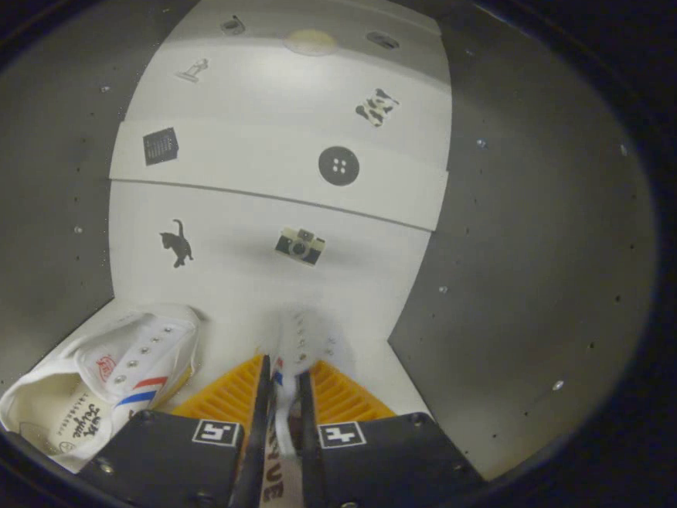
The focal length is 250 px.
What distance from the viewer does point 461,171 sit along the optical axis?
0.221m

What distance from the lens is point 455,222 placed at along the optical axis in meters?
0.225

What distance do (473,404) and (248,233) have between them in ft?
0.837

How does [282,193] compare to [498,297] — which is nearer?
[498,297]

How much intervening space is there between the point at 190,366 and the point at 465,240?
0.267 meters

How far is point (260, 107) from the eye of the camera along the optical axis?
0.631 ft

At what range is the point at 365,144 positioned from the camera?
22.2 centimetres

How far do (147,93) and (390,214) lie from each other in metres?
0.298

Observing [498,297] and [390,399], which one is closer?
[498,297]

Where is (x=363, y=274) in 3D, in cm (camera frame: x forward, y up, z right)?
(25.7, -2.3, 2.6)

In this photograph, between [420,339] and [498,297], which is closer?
[498,297]

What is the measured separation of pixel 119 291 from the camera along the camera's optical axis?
21.3cm

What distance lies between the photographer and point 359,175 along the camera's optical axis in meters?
0.229

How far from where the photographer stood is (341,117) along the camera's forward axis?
0.211m

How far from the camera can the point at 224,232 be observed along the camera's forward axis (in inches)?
8.58

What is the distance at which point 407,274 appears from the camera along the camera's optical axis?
0.268 m

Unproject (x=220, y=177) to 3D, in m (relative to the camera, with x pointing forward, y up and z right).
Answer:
(0.202, 0.082, -0.103)

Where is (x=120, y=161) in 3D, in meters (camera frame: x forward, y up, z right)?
(0.168, 0.116, -0.212)

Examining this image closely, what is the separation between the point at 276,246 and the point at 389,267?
11.7 centimetres

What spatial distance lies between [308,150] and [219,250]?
13.8 centimetres

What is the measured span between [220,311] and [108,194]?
0.640 ft
